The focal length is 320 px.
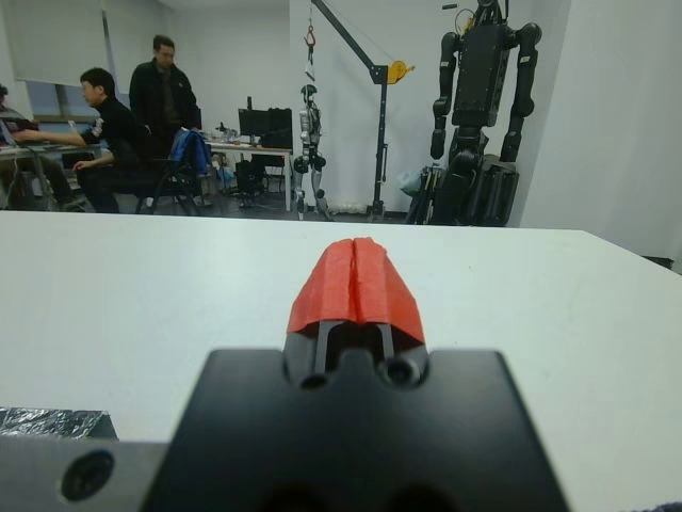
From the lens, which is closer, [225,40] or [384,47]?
[384,47]

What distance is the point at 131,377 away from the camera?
0.763ft

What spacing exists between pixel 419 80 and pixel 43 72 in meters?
3.51

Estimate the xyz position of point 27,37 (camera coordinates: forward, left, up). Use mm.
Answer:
(2712, 2967, 2181)

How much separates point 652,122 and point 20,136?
13.293ft

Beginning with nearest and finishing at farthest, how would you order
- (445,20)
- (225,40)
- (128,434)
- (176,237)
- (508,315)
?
(128,434) < (508,315) < (176,237) < (445,20) < (225,40)

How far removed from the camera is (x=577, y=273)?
1.472 ft

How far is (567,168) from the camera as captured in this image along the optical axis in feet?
6.69

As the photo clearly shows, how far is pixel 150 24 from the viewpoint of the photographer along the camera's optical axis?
11.324 feet

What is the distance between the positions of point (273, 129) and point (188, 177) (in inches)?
43.19

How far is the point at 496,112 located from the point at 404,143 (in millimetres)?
1265

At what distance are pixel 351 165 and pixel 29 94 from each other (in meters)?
3.10

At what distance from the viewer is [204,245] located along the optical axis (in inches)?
19.64

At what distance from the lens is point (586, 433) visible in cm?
19.9

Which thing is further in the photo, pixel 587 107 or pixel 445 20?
pixel 445 20

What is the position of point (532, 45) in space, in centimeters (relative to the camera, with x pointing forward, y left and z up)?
(140.5, -81.0, 103.5)

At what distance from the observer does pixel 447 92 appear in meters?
1.64

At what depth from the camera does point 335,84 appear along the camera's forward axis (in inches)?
104.91

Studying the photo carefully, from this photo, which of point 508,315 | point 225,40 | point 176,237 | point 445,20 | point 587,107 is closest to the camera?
point 508,315

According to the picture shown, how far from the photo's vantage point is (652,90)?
1.80 metres

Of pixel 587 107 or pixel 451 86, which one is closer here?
pixel 451 86

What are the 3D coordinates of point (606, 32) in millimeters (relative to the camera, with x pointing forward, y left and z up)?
(1747, -1455, 1388)

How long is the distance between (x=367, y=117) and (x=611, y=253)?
2.57m
